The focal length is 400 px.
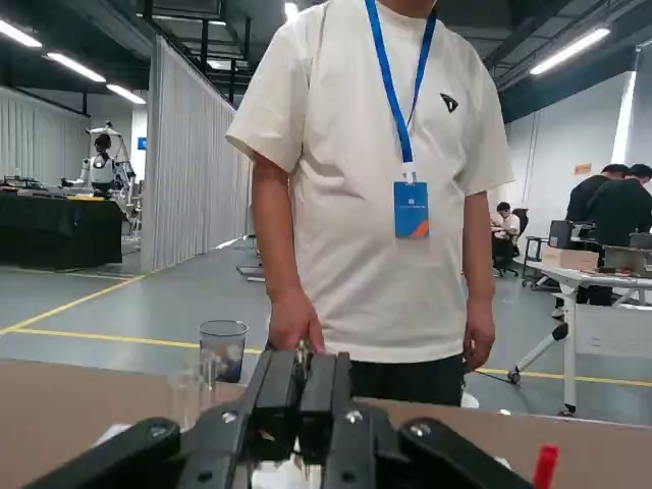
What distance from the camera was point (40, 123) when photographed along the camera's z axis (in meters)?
5.990

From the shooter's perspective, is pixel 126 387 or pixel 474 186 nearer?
pixel 126 387

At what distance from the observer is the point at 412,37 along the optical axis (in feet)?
2.140

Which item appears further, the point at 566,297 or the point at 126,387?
the point at 566,297

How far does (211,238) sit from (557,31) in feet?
18.877

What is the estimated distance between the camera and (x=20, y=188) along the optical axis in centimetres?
443.6

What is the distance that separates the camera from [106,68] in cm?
636.3

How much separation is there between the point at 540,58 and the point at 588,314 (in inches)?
205.39

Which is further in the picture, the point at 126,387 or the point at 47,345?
the point at 47,345

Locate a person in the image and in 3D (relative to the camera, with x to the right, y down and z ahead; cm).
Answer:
(372, 183), at (6.7, -10.1, 61.7)

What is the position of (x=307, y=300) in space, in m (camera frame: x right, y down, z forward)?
(-0.034, 0.079, 0.608)

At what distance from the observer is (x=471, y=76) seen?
28.17 inches

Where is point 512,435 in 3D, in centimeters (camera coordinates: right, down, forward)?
(19.6, 19.9, 41.6)

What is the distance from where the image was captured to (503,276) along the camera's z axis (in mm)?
6384

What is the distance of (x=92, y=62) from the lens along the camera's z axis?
20.540ft

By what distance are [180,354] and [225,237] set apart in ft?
16.288

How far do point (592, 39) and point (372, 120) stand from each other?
472.4 centimetres

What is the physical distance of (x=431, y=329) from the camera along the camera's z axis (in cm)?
65.9

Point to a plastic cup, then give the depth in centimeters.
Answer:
[222, 347], 203.5 centimeters
